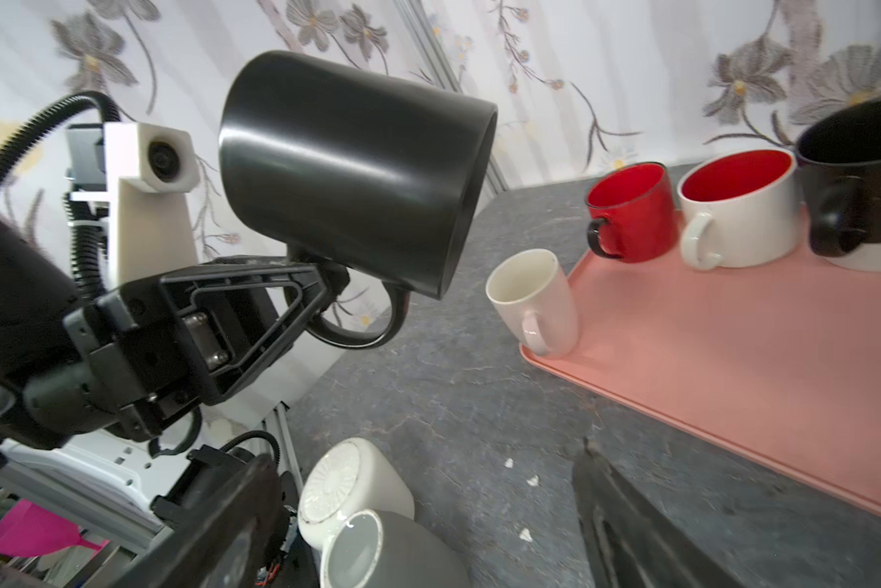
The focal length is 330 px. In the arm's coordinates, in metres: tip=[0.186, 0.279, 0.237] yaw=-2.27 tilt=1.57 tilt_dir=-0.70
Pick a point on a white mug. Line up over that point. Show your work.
White mug: at (530, 297)
Going straight down, the gripper lands: below the image
Gap right in the image ≈ 0.052 m
Gap up in the image ≈ 0.220 m
Image right, in the arm's axes = (cos(yaw), sin(yaw)) = (cos(-2.27), sin(-2.27)) = (-0.644, -0.765)
Image up, in the arm's axes = (-sin(yaw), cos(yaw)) = (0.765, -0.644)
Move = gap right × image right + gap up × image up = 0.052 × (-0.644, -0.765) + 0.220 × (0.765, -0.644) = (0.135, -0.181) m
Goal = tip + move = (0.186, 0.279) + (0.135, -0.181) = (0.321, 0.098) m
Distance to move = √(0.135² + (-0.181)²) = 0.226 m
Lined up before the move (within 0.02 m)? 0.226 ≥ 0.02, so no
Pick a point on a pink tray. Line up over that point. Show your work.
Pink tray: at (742, 354)
Going straight down, the gripper lands: below the image
Gap right in the image ≈ 0.178 m
Gap up in the image ≈ 0.159 m
Image right, in the arm's axes = (cos(yaw), sin(yaw)) = (cos(-2.27), sin(-2.27)) = (-0.644, -0.765)
Image up, in the arm's axes = (-sin(yaw), cos(yaw)) = (0.765, -0.644)
Move = gap right × image right + gap up × image up = 0.178 × (-0.644, -0.765) + 0.159 × (0.765, -0.644) = (0.007, -0.239) m
Goal = tip + move = (0.186, 0.279) + (0.007, -0.239) = (0.193, 0.040) m
Distance to move = √(0.007² + (-0.239)²) = 0.239 m
Lined up before the move (within 0.02 m)? 0.239 ≥ 0.02, so no
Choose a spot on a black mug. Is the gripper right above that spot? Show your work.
Black mug: at (354, 154)
Going straight down, the gripper lands: below the image
Gap right in the image ≈ 0.021 m
Gap up in the image ≈ 0.060 m
Image right, in the arm's axes = (cos(yaw), sin(yaw)) = (cos(-2.27), sin(-2.27)) = (-0.644, -0.765)
Image up, in the arm's axes = (-sin(yaw), cos(yaw)) = (0.765, -0.644)
Move = gap right × image right + gap up × image up = 0.021 × (-0.644, -0.765) + 0.060 × (0.765, -0.644) = (0.032, -0.055) m
Goal = tip + move = (0.186, 0.279) + (0.032, -0.055) = (0.218, 0.224) m
Distance to move = √(0.032² + (-0.055)²) = 0.064 m
Lined up (within 0.02 m)? 0.064 ≥ 0.02, so no
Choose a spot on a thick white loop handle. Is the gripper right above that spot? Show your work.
Thick white loop handle: at (690, 243)
Going straight down, the gripper lands: below the image
Gap right in the image ≈ 0.204 m
Gap up in the image ≈ 0.236 m
Image right, in the arm's axes = (cos(yaw), sin(yaw)) = (cos(-2.27), sin(-2.27)) = (-0.644, -0.765)
Image up, in the arm's axes = (-sin(yaw), cos(yaw)) = (0.765, -0.644)
Move = gap right × image right + gap up × image up = 0.204 × (-0.644, -0.765) + 0.236 × (0.765, -0.644) = (0.049, -0.308) m
Goal = tip + move = (0.186, 0.279) + (0.049, -0.308) = (0.235, -0.029) m
Distance to move = √(0.049² + (-0.308)²) = 0.312 m
Lined up (within 0.02 m)? 0.312 ≥ 0.02, so no
